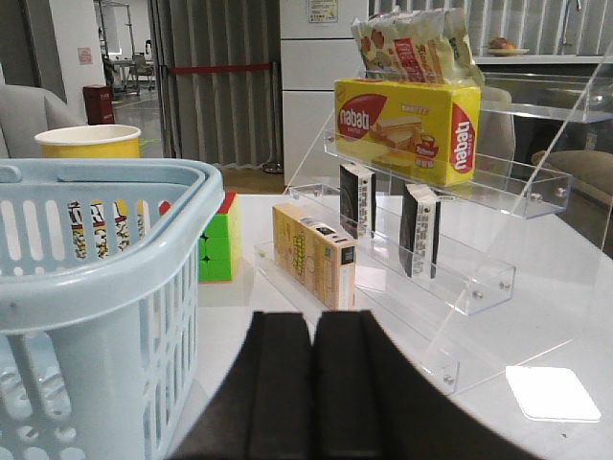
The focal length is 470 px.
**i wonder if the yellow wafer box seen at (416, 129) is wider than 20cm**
no

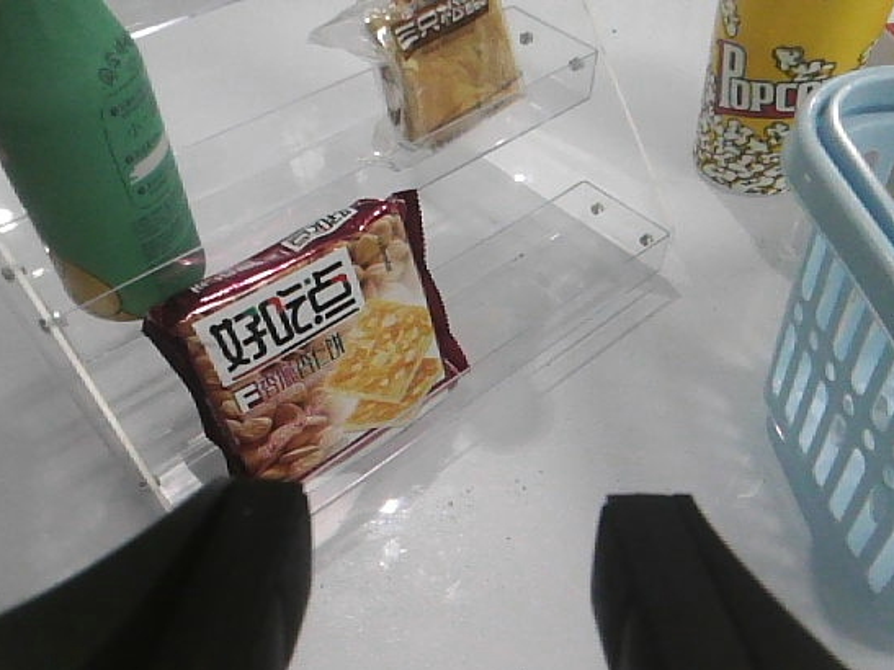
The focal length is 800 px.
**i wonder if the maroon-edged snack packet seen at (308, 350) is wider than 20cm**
no

